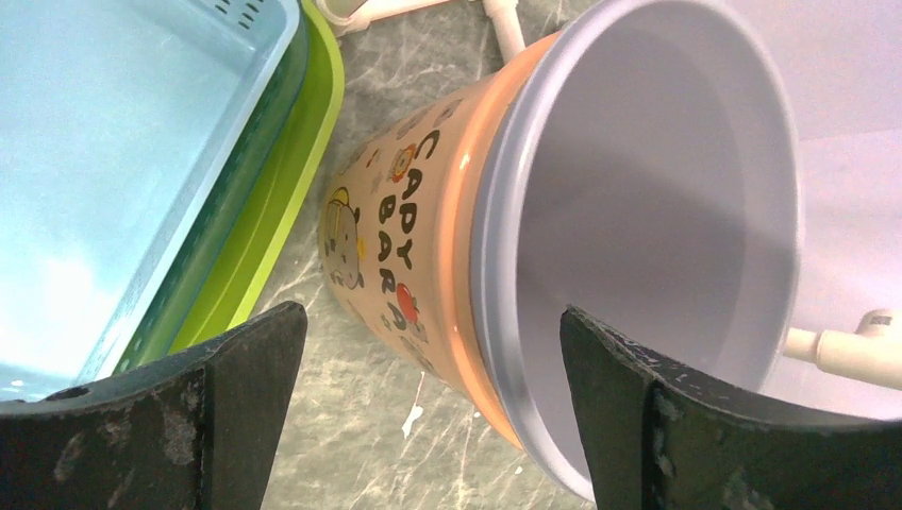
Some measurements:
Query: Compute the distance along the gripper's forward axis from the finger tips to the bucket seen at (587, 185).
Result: 187 mm
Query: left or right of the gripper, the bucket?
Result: right
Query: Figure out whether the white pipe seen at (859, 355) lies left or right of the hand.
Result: right
